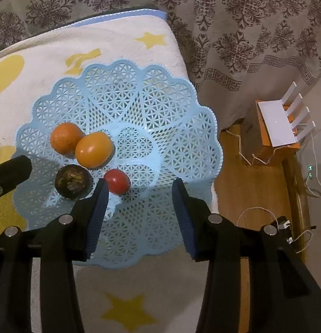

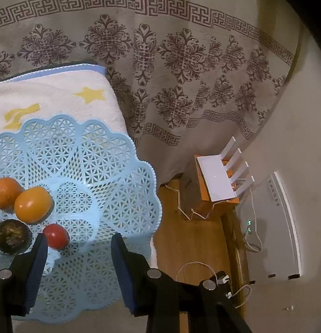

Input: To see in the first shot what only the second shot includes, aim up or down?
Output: Up.
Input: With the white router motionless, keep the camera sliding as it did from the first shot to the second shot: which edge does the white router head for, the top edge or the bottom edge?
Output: The bottom edge.
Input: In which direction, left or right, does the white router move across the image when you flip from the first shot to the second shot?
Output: Left.
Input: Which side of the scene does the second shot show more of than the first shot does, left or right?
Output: Right.
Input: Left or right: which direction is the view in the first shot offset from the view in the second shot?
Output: Left.
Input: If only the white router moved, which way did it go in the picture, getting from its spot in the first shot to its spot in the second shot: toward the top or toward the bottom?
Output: Toward the bottom.
